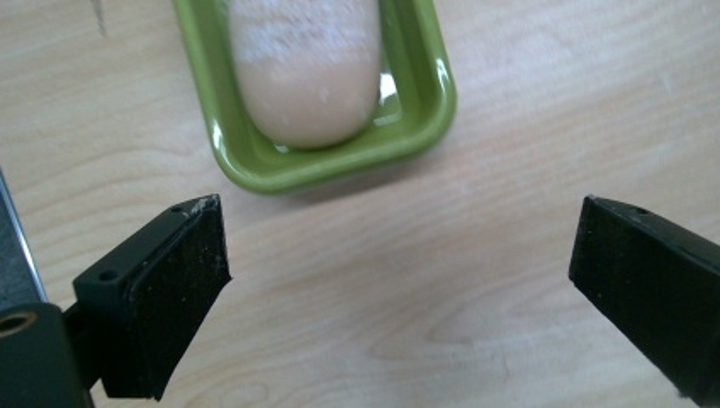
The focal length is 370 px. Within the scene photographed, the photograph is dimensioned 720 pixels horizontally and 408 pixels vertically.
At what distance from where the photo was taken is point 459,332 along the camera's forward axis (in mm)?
170

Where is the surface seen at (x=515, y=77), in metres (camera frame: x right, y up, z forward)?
(0.069, 0.057, 0.164)

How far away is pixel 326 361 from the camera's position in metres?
0.173

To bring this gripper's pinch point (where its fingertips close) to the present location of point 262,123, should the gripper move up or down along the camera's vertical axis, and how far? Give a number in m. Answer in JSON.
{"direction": "up", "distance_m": 0.033}

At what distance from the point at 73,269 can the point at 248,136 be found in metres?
0.114

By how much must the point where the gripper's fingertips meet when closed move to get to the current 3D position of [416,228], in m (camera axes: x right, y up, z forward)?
(0.016, -0.009, 0.057)

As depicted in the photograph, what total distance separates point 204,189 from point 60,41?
99 millimetres

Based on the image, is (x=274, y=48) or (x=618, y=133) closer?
(x=274, y=48)

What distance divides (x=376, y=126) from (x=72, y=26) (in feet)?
0.503

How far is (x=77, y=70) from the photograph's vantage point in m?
0.174

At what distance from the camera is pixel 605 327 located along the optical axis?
0.545 feet

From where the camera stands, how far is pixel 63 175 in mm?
176

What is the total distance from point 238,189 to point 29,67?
117 millimetres

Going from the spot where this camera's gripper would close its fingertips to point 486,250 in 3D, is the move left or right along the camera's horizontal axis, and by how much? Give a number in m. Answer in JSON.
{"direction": "right", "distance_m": 0.048}

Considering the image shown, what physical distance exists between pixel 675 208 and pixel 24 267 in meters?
0.305

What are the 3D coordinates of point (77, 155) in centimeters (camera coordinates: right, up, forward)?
(-13.6, 2.3, 17.5)

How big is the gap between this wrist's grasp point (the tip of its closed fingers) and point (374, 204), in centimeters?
5.8

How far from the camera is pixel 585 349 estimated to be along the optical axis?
167 mm

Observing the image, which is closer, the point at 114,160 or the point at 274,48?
the point at 274,48

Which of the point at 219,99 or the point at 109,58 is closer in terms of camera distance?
the point at 219,99

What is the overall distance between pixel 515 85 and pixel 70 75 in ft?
0.682

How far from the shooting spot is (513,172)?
166 mm

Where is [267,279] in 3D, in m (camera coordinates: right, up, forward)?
(-0.044, -0.035, 0.173)

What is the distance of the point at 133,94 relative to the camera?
0.566 feet

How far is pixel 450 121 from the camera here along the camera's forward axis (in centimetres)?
13.2
